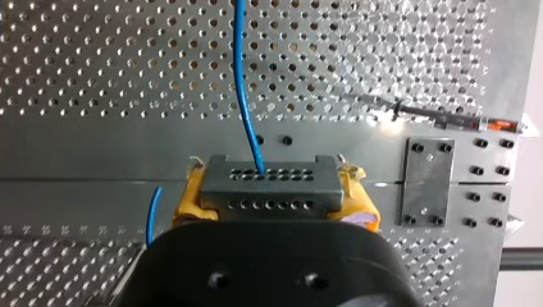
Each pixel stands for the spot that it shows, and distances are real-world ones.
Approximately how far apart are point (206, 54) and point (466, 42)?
0.279 metres

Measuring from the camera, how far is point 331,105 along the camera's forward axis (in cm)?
42.5

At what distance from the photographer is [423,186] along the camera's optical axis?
0.447 meters

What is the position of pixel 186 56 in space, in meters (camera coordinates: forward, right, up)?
(0.406, -0.091, 0.113)

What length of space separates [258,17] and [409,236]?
304 millimetres

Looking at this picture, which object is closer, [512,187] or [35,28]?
[35,28]

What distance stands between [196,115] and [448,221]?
320 millimetres

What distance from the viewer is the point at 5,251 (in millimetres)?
441

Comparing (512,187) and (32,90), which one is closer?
(32,90)

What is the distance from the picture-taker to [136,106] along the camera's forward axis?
41.7 centimetres

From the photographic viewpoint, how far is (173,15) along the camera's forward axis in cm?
39.5

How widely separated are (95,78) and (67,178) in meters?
0.115

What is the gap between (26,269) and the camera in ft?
1.468

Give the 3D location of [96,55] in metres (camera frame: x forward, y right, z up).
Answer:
(0.403, -0.183, 0.113)

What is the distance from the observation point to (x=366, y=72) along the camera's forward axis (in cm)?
41.9

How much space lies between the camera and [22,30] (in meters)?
0.391
